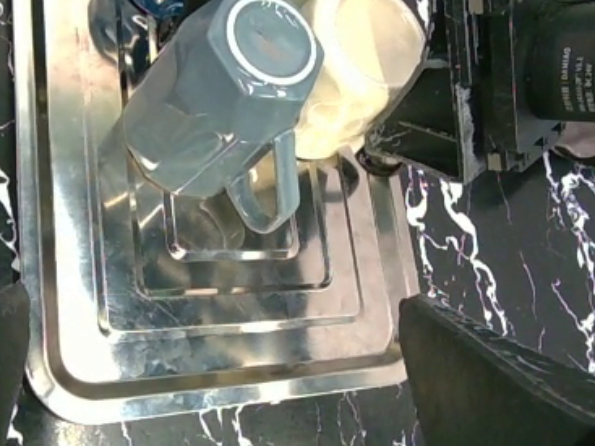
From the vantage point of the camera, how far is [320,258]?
1.363 feet

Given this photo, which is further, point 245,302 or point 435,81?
point 245,302

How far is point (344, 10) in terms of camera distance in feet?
1.19

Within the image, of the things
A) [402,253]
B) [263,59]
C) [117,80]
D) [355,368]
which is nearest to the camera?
[263,59]

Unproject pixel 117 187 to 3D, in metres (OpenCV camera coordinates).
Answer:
(-0.104, -0.020, 0.355)

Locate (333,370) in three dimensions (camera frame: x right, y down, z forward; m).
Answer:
(0.021, 0.092, 0.397)

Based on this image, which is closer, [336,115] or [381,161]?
[336,115]

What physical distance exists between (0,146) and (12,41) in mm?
65

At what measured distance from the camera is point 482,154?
336 mm

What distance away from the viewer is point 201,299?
0.36m

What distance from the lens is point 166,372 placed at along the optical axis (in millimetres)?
342

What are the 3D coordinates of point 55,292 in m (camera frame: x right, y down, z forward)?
(-0.127, 0.037, 0.321)

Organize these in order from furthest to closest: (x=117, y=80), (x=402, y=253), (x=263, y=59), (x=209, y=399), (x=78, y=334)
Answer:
(x=402, y=253), (x=117, y=80), (x=209, y=399), (x=78, y=334), (x=263, y=59)

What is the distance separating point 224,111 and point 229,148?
1.09 inches

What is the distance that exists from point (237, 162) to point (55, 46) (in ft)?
0.44

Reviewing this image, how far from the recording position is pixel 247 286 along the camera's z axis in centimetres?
38.3

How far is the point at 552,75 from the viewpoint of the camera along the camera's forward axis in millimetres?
295

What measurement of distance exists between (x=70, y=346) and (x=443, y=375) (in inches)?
9.61

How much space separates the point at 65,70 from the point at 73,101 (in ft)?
0.06

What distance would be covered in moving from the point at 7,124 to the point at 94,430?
17.2cm

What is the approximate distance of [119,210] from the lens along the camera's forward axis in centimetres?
35.2

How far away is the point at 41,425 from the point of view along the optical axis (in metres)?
0.30

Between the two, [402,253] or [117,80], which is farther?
[402,253]
